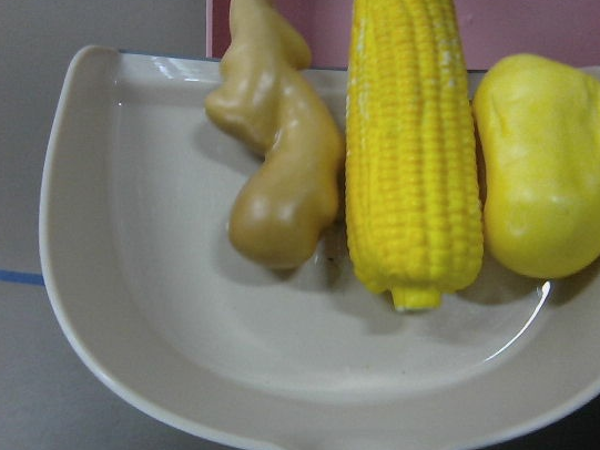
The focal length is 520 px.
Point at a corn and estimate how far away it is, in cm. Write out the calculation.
Location: (412, 203)
Endpoints: (347, 133), (473, 133)
Apparent size = 473 - 347 = 126 px
True size: about 4.8 cm
Depth = focal length * true size / apparent size = 520 * 4.8 / 126 = 19.8 cm
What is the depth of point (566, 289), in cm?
20.2
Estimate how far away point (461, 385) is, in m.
0.19
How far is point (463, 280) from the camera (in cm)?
18.5
